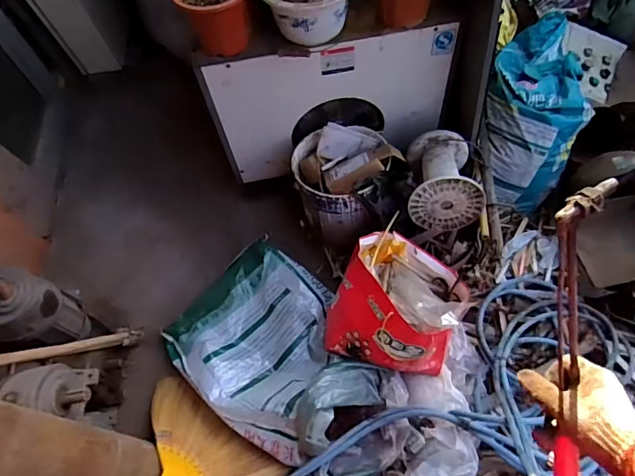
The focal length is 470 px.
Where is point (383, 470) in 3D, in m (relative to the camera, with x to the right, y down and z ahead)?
(0.176, 0.606, 1.246)

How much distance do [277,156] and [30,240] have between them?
0.886 m

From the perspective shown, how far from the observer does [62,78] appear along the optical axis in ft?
6.604

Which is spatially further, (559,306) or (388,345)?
(559,306)

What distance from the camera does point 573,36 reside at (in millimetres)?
1816

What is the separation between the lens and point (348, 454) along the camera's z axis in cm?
128.9

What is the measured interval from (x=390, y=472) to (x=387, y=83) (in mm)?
1105

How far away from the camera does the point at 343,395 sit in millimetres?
1185

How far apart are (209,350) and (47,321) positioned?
1.446ft

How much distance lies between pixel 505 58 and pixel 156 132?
1.643 m

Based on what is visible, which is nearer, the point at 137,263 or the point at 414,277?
the point at 414,277

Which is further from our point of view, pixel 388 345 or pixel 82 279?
pixel 82 279

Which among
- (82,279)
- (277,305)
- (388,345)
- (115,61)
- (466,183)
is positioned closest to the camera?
(388,345)

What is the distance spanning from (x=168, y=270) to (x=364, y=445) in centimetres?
88.0

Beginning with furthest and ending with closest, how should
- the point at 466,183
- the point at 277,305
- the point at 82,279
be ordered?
the point at 82,279 > the point at 277,305 > the point at 466,183

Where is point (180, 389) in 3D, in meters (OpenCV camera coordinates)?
(-0.416, 0.461, 1.478)

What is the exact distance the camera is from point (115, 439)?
104.5 centimetres

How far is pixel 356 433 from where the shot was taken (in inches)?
50.15

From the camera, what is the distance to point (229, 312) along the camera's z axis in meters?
1.471

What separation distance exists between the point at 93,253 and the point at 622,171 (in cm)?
174.3

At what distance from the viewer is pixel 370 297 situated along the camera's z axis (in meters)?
1.198

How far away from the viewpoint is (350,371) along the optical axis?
4.087 feet

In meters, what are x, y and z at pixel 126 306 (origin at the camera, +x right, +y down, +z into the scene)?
(-0.626, 0.224, 1.583)
